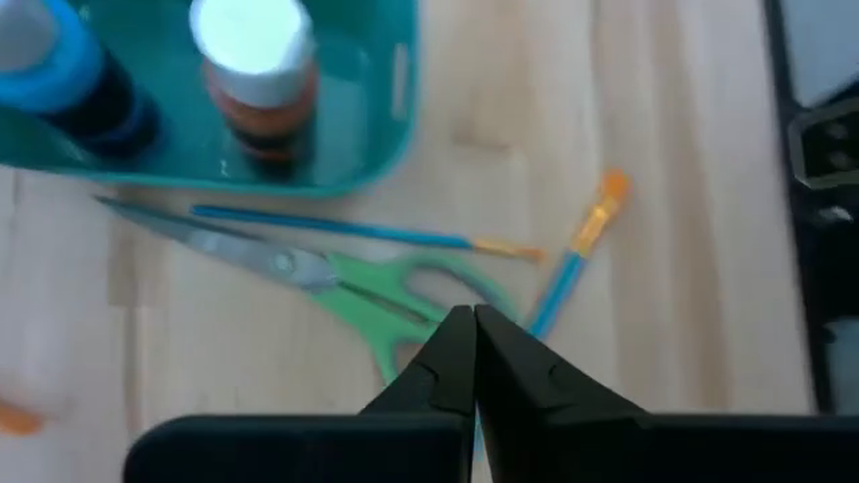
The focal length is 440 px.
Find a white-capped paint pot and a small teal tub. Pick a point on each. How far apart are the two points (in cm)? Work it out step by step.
White-capped paint pot: pixel (251, 32), depth ~ 10.9 cm
Small teal tub: pixel (368, 38), depth ~ 20.9 cm
Gap in the image plane ~ 4.9 cm
Depth gap = 20.9 - 10.9 = 10.0 cm
Distance = sqrt(gap in the image plane**2 + depth gap**2) = sqrt(4.9**2 + 10.0**2) = 11.1 cm
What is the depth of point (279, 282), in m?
0.200
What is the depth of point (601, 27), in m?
0.264
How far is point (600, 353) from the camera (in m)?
0.239
